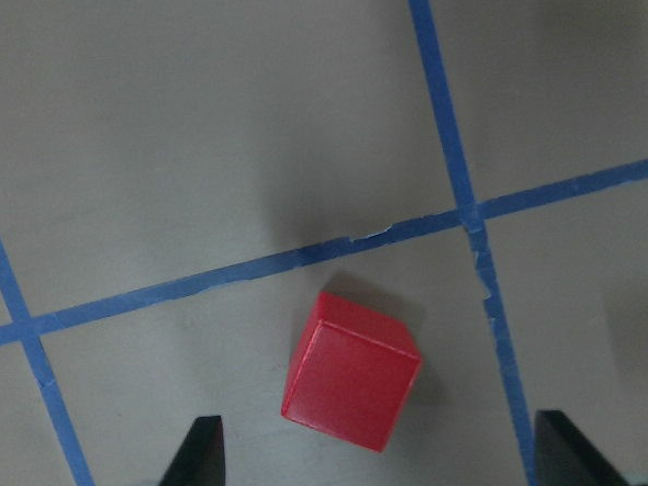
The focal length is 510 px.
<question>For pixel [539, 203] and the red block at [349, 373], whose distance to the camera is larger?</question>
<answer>Probably pixel [539, 203].</answer>
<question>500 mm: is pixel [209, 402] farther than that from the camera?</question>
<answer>no</answer>
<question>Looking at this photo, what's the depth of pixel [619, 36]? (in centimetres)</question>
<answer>24.2 cm, roughly.</answer>
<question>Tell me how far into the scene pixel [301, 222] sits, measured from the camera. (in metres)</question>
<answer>Around 0.258 m.</answer>
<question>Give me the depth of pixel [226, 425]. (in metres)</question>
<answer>0.275 m or so.</answer>
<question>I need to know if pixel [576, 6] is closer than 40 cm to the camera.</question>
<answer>yes</answer>
